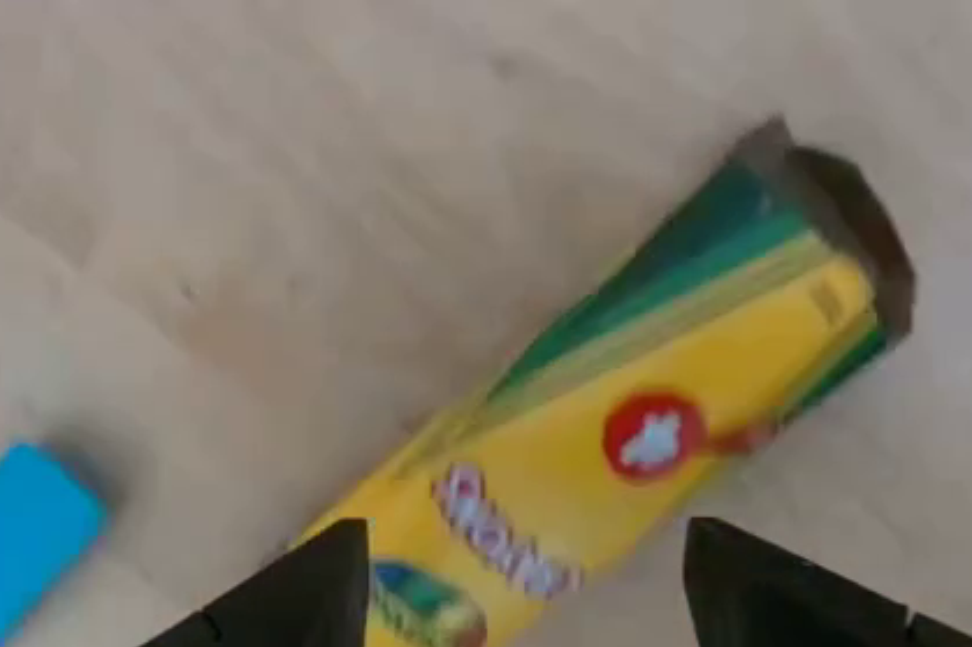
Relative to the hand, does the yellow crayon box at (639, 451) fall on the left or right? right
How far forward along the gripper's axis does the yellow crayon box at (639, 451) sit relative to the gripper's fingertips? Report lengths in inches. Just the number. 0.3
